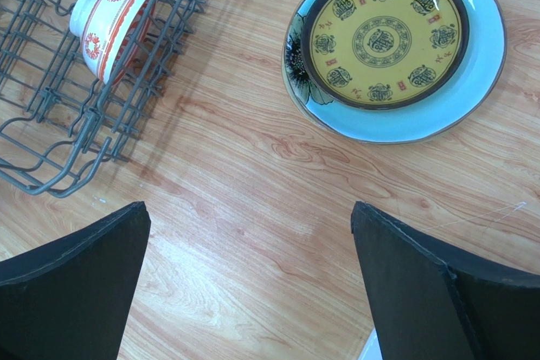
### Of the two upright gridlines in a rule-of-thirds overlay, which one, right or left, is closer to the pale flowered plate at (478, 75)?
Right

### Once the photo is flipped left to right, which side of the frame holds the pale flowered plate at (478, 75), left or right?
Left

